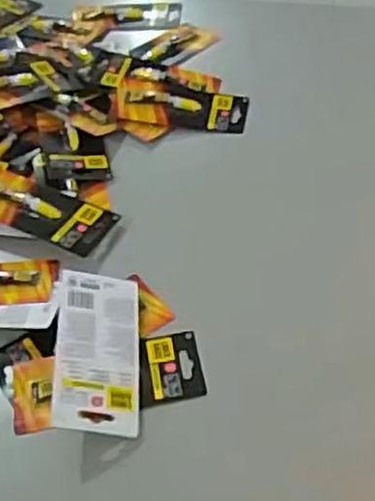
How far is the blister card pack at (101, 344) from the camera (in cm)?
60.5
